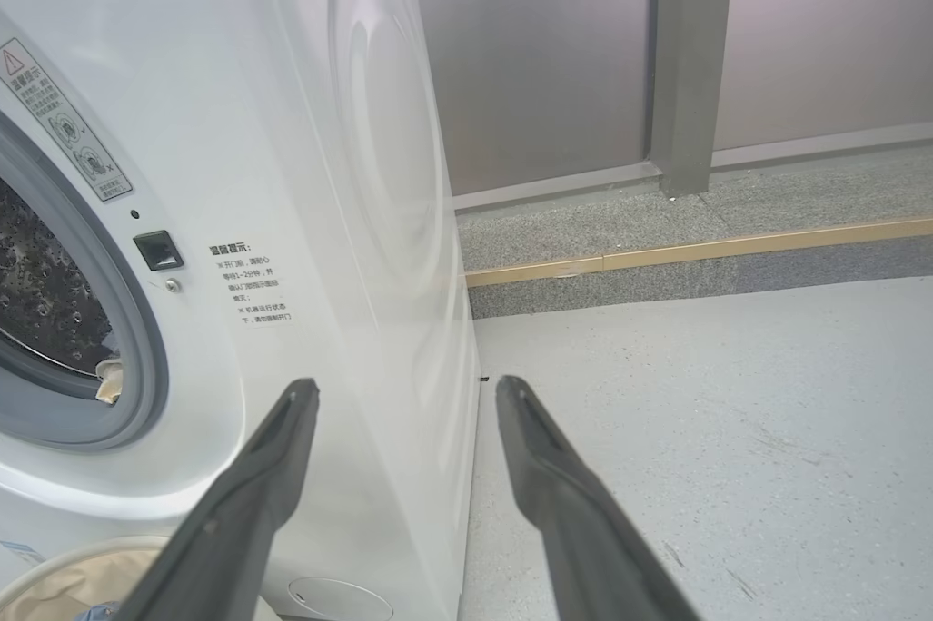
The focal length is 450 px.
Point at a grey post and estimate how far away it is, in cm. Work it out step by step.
Location: (689, 110)
Endpoints: (653, 96), (718, 99)
Span in pixels = √((718 - 653)² + (99 - 96)²) = 65 px
True span ≈ 12.6 cm
Distance from the camera = focal length · true span / span in pixels = 450 · 12.6 / 65 = 87.2 cm
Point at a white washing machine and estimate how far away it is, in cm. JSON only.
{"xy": [149, 169], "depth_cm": 21.2}
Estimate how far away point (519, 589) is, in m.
0.515
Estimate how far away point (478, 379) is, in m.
0.777
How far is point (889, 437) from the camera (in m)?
0.554
